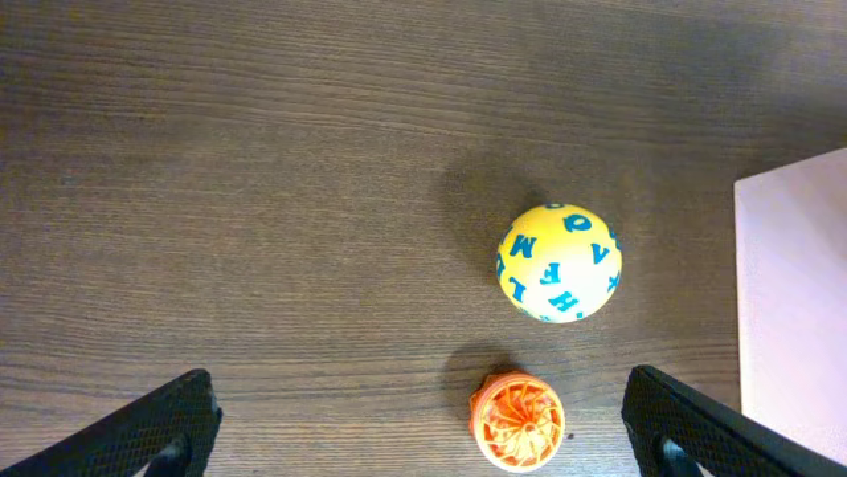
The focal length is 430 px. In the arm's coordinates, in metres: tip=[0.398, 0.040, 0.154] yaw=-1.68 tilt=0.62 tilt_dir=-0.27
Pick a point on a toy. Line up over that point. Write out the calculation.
Toy: pixel (516, 404)
Spot straight below the gripper: (390, 338)
Offset right in the image ≈ 0.069 m
Offset up in the image ≈ -0.035 m
Image right, in the arm's axes = (cos(yaw), sin(yaw)) = (cos(-1.68), sin(-1.68)) = (-0.109, -0.994)
Image up, in the arm's axes = (-sin(yaw), cos(yaw)) = (0.994, -0.109)
Move = offset right × image right + offset up × image up = 0.069 × (-0.109, -0.994) + (-0.035) × (0.994, -0.109) = (-0.042, -0.065) m
New position = tip + move = (0.398, 0.040) + (-0.042, -0.065) = (0.356, -0.025) m
Distance to move = √((-0.042)² + (-0.065)²) = 0.077 m
Lined up before moving (within 0.02 m)? 0.077 ≥ 0.02, so no
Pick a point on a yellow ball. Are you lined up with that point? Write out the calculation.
Yellow ball: pixel (560, 259)
Spot straight below the gripper: (390, 338)
Offset right in the image ≈ 0.079 m
Offset up in the image ≈ 0.043 m
Image right, in the arm's axes = (cos(yaw), sin(yaw)) = (cos(-1.68), sin(-1.68)) = (-0.109, -0.994)
Image up, in the arm's axes = (-sin(yaw), cos(yaw)) = (0.994, -0.109)
Move = offset right × image right + offset up × image up = 0.079 × (-0.109, -0.994) + 0.043 × (0.994, -0.109) = (0.034, -0.083) m
New position = tip + move = (0.398, 0.040) + (0.034, -0.083) = (0.432, -0.043) m
Distance to move = √(0.034² + (-0.083)²) = 0.090 m
Lined up (within 0.02 m)? 0.090 ≥ 0.02, so no
